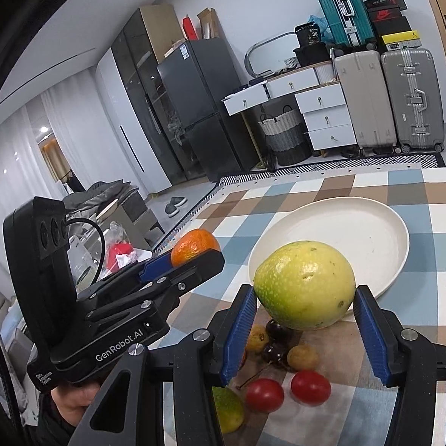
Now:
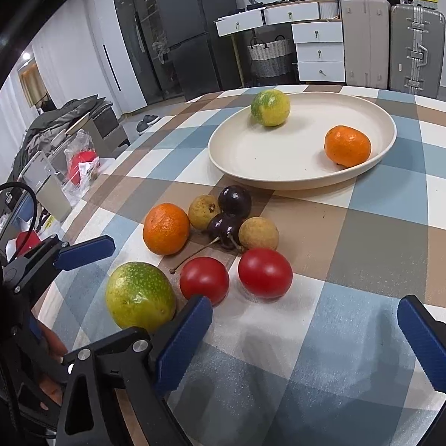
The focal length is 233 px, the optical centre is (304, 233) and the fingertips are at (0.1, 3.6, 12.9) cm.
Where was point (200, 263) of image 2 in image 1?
[261, 384]
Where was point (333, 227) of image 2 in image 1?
[360, 343]
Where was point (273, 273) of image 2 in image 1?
[316, 388]
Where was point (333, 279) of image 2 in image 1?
[362, 385]
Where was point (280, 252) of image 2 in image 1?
[320, 371]
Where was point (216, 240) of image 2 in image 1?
[270, 363]
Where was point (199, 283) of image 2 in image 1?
[262, 398]
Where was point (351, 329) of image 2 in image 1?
[376, 419]
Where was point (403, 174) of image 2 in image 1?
[417, 278]
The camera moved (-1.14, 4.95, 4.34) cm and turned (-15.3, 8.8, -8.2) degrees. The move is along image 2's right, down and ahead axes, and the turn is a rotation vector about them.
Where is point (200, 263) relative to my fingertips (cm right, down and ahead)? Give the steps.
In image 1: (261, 384)
Lens distortion: too large to triangulate
Depth ≈ 12.3 cm
Right of the camera ≈ -6.0 cm
Down from the camera ≈ 1.7 cm
From the fingertips = (right, down, depth) - fingertips = (-6.0, 1.7, 12.3) - (0.1, 3.6, 12.9) = (-6.1, -1.9, -0.6) cm
Between the fingers? no
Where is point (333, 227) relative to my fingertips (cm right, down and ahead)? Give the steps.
In image 1: (360, 343)
Lens distortion: too large to triangulate
Depth ≈ 15.7 cm
Right of the camera = (x - centre x) · depth / focal length = (333 - 304) · 15.7 / 233 = 2.0 cm
Down from the camera = (y - centre y) · depth / focal length = (227 - 233) · 15.7 / 233 = -0.4 cm
From the fingertips = (right, down, depth) - fingertips = (2.0, -0.4, 15.7) - (0.1, 3.6, 12.9) = (1.9, -4.0, 2.8) cm
Between the fingers? no
